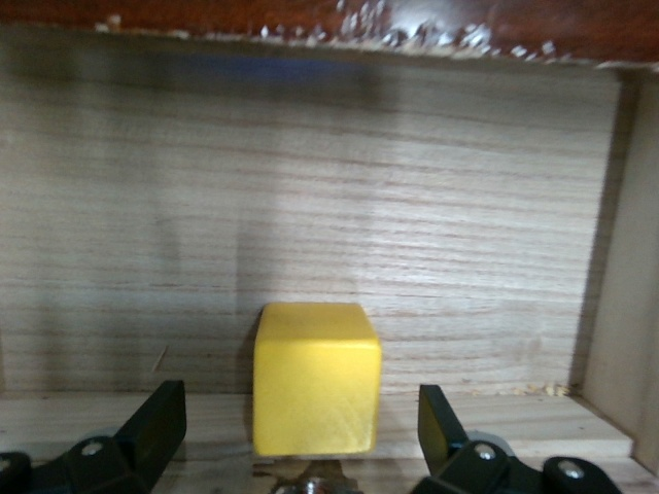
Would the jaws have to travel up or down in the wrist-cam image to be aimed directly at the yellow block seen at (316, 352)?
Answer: Up.
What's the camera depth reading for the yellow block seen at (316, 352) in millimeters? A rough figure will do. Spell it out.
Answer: One hundred fifty millimetres.
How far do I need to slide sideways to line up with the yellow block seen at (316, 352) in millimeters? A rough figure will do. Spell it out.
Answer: Right five millimetres.
